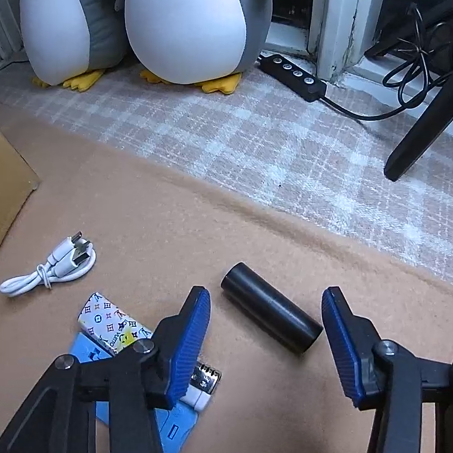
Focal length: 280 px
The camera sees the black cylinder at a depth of 12 cm.
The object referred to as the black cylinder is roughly 5 cm long.
